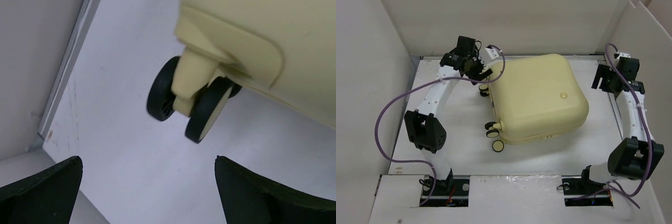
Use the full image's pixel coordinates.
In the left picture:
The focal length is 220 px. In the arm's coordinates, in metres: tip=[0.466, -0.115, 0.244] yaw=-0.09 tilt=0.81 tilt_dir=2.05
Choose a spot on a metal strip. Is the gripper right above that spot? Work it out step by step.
Metal strip: at (66, 65)
Spot straight below the gripper: (224, 116)
Offset right in the picture ≈ -0.340 m
Offset up in the picture ≈ 0.092 m
Picture right, in the arm's axes = (cos(yaw), sin(yaw)) = (cos(-0.09), sin(-0.09)) = (0.996, -0.090)
Picture up, in the arm's axes = (-sin(yaw), cos(yaw)) = (0.090, 0.996)
Move = offset right × picture right + offset up × picture up = -0.340 × (0.996, -0.090) + 0.092 × (0.090, 0.996) = (-0.330, 0.122) m
Target = tip + move = (0.466, -0.115) + (-0.330, 0.122) = (0.136, 0.007) m
Length of the move = √((-0.330)² + 0.122²) = 0.352 m
Lined up (within 0.02 m)? 0.352 ≥ 0.02, so no
